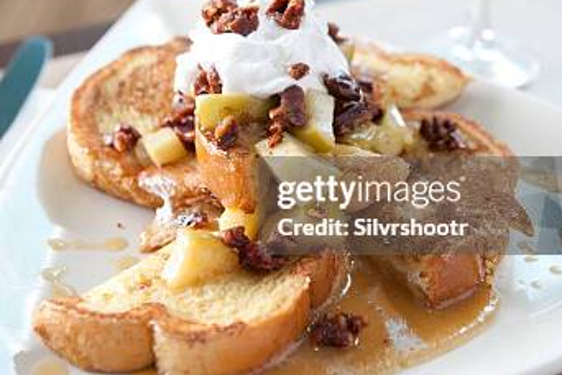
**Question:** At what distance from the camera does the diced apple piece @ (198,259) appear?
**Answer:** 0.533 m

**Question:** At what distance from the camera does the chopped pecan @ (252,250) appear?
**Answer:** 0.537 m

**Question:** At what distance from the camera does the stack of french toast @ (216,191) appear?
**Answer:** 0.573 m

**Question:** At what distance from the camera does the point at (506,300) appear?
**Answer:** 0.539 m

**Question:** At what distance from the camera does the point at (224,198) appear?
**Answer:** 0.569 m

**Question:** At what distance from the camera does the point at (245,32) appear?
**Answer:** 0.588 m

